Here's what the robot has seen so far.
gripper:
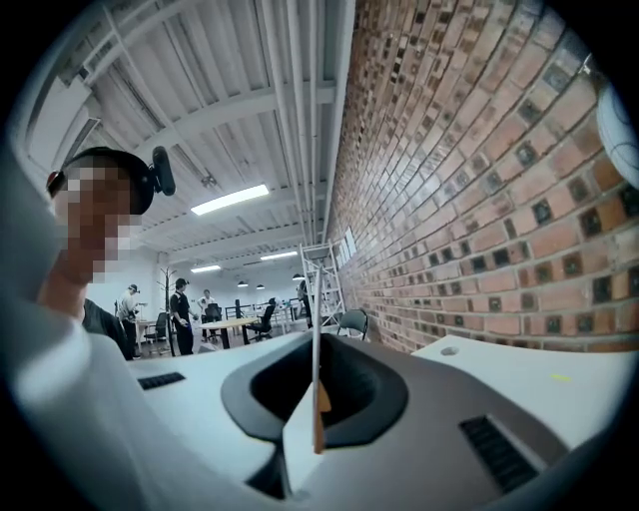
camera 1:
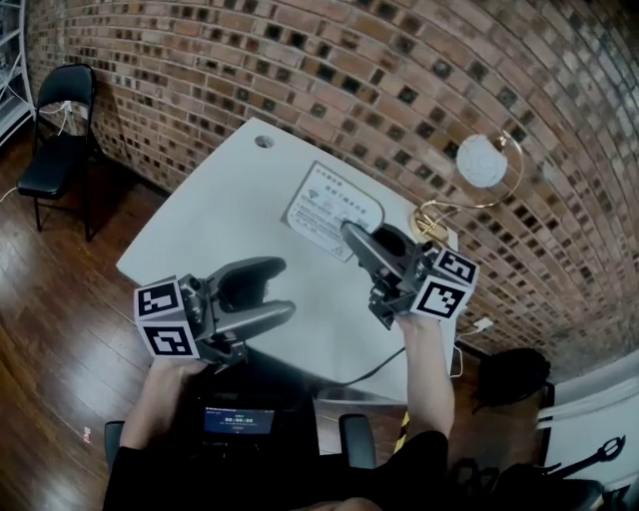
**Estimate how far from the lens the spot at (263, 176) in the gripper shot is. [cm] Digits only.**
227.5

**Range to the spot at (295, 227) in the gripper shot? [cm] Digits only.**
414.5

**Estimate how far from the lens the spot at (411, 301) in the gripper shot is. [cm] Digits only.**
68.7

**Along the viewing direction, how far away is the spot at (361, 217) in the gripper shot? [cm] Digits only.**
122.2

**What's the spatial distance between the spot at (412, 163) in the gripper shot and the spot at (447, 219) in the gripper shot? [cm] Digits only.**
26.9

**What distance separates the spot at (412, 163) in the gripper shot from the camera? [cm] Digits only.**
50.2

